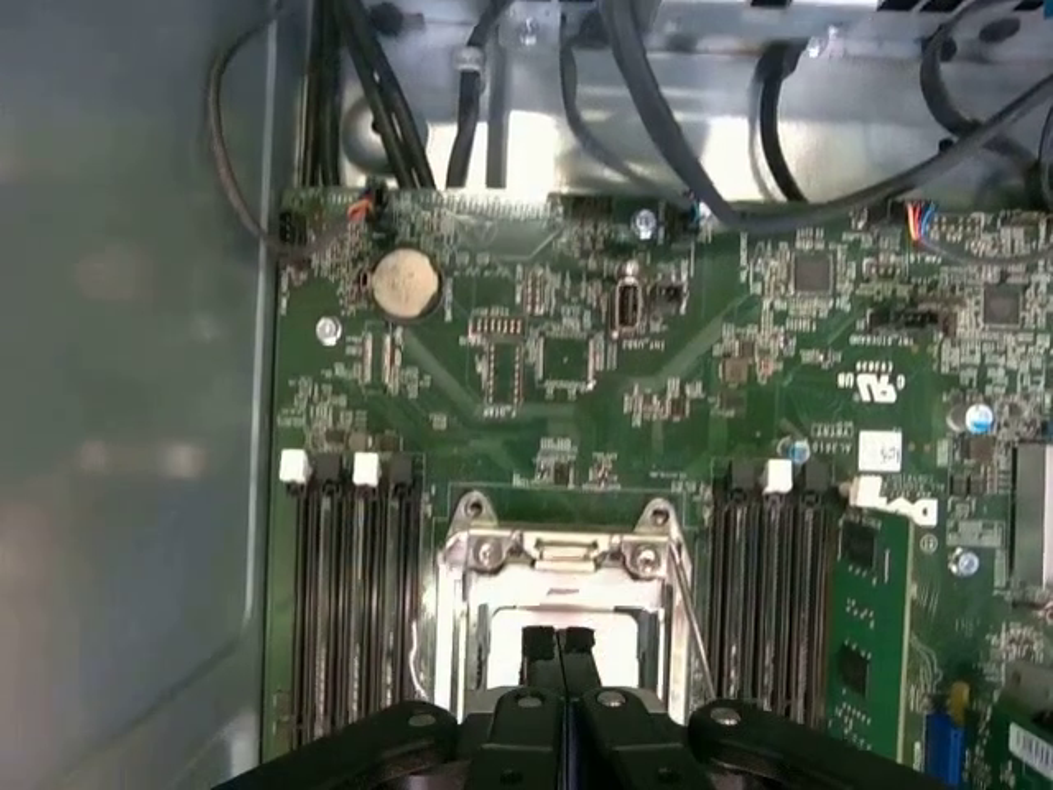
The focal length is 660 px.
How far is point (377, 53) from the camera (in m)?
0.204
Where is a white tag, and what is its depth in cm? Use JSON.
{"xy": [879, 445], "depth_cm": 19.6}
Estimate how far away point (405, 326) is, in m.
0.198
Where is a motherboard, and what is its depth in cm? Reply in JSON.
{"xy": [825, 399], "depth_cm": 19.6}
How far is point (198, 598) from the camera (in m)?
0.163
